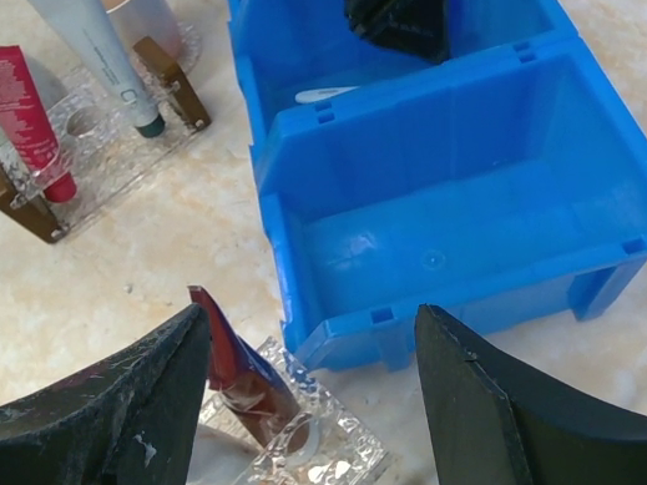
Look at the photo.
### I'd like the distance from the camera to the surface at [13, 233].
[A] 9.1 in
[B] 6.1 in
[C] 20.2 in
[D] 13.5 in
C

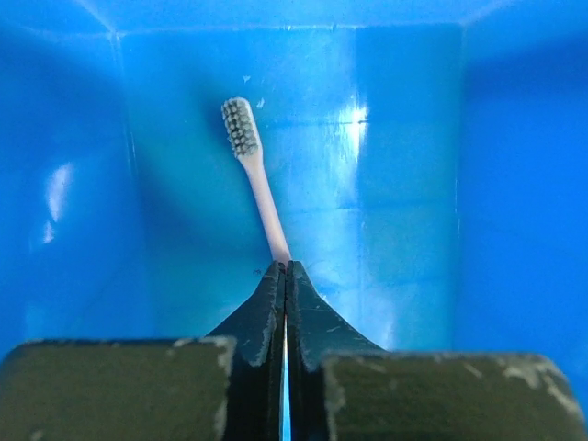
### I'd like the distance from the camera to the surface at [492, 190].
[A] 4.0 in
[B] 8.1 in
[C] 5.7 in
C

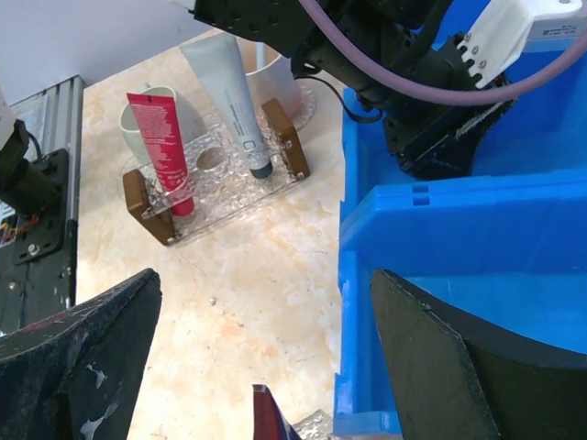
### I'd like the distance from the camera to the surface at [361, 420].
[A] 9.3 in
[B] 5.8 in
A

